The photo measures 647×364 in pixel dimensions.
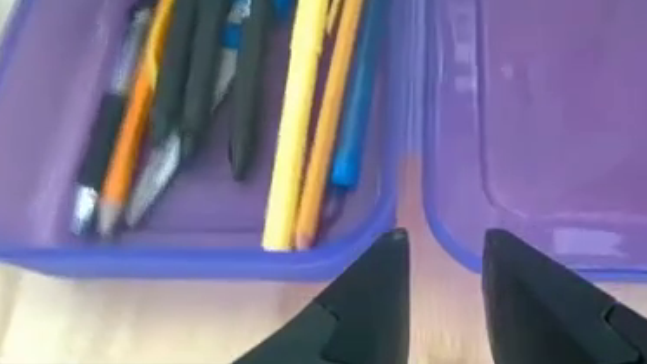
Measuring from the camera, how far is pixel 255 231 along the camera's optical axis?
0.189m

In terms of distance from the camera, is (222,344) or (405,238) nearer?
(405,238)

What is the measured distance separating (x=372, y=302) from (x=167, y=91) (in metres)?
0.146

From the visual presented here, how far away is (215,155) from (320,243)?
5.3 cm

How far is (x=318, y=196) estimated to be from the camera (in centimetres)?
17.9

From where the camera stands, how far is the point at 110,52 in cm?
23.5

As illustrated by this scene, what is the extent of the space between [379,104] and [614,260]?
9.4 centimetres

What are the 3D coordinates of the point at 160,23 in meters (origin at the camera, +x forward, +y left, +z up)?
(0.218, 0.060, 0.059)

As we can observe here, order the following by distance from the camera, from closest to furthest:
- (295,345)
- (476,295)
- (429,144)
(295,345) → (476,295) → (429,144)

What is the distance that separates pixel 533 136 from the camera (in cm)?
18.3

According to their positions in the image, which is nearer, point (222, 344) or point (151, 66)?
point (222, 344)

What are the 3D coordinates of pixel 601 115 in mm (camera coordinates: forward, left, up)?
(180, -94, 23)

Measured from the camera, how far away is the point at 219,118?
210 millimetres

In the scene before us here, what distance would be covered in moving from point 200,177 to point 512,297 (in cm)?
13.8

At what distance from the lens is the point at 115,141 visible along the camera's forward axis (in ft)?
0.674

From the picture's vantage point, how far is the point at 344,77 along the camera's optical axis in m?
0.194

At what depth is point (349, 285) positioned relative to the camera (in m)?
0.082

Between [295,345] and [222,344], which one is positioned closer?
[295,345]

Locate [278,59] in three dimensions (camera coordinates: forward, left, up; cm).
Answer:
(21.3, 1.6, 4.5)

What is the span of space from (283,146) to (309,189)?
16 millimetres

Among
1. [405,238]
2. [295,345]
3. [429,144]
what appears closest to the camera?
[295,345]

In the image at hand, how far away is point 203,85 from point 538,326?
15.3cm

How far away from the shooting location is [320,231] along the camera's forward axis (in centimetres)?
18.2
